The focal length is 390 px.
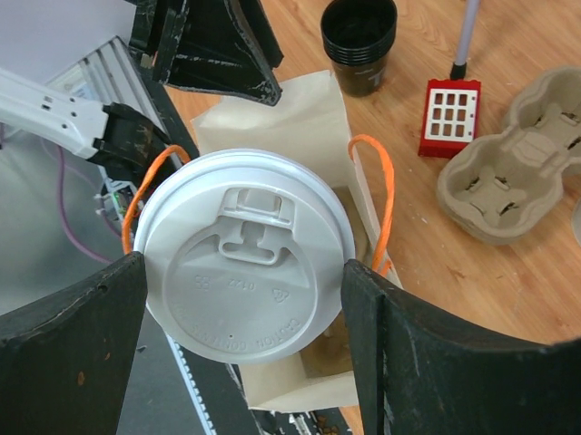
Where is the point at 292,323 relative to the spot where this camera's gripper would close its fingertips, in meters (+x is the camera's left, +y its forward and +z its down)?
(-0.019, 0.002, 0.023)

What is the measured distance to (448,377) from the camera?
0.215 ft

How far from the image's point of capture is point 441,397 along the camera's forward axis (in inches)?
2.66

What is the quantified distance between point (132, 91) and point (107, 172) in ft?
0.758

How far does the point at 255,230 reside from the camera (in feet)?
0.458

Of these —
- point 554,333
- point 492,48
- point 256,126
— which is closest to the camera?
point 256,126

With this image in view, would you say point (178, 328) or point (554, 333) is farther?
point (554, 333)

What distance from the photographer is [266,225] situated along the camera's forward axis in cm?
13.8

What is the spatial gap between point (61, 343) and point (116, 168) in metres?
0.450

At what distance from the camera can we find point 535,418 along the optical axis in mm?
51

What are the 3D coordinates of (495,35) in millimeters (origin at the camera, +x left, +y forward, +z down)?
(-283, 560, -253)

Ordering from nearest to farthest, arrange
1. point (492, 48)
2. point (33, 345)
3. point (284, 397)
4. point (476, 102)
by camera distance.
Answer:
point (33, 345) < point (284, 397) < point (476, 102) < point (492, 48)

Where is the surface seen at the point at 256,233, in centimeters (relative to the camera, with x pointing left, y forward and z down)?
(1.3, 14.0, 0.6)

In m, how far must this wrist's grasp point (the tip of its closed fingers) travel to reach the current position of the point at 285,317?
0.026

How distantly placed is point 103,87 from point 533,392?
2.561ft

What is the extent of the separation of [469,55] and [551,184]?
23.5 centimetres

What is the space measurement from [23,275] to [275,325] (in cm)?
62.7

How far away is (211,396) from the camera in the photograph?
0.492m

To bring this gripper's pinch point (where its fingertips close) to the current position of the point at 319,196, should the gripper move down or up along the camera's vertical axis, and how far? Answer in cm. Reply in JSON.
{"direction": "up", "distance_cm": 2.5}

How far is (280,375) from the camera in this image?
0.931ft

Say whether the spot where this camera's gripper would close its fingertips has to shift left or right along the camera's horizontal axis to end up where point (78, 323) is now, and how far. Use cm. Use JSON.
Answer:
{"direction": "left", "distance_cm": 3.2}

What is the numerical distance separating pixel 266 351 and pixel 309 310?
0.025 meters

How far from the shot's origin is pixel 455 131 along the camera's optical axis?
497 mm

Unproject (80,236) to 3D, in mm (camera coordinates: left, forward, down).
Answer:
(340, 602, 30)

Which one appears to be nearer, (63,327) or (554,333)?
(63,327)

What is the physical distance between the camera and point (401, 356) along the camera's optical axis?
86mm

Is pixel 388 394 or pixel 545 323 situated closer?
pixel 388 394
